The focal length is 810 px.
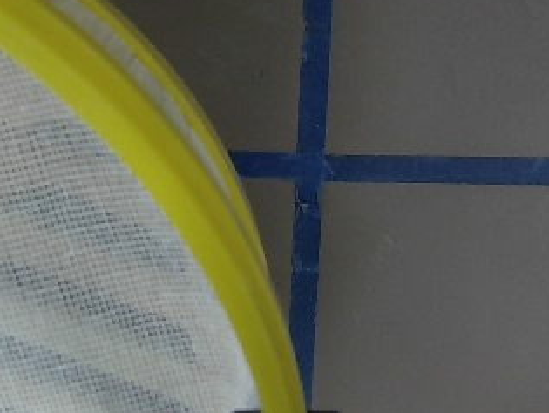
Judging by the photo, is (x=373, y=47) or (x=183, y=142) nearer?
(x=183, y=142)

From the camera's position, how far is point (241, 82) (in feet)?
0.905

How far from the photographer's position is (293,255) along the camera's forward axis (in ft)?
0.972

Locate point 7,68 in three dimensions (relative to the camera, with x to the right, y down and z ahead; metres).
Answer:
(-0.048, -0.025, 0.142)

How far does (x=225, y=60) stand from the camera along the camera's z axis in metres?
0.273

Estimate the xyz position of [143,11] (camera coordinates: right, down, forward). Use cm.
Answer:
(-4.4, -6.5, 26.7)

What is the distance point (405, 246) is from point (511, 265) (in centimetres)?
3.9

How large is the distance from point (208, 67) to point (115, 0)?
38 millimetres

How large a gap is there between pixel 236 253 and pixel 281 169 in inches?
6.28

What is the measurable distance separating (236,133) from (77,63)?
166mm

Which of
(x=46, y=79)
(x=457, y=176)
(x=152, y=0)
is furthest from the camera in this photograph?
(x=457, y=176)

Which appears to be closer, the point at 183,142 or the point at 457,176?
the point at 183,142

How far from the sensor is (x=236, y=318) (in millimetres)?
130

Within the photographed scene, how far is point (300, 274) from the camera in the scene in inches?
11.76

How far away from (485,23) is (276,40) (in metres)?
0.070

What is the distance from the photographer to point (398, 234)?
11.63 inches

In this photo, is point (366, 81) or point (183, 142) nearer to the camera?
point (183, 142)

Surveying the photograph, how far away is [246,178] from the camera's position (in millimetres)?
286

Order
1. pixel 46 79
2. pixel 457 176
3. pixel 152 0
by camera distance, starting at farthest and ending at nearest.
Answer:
pixel 457 176 > pixel 152 0 > pixel 46 79

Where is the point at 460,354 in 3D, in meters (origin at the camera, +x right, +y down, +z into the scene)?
(0.069, 0.055, 0.311)

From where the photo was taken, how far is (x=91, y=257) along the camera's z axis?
0.513ft

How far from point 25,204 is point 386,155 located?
160 millimetres

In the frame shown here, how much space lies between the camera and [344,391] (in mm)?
314
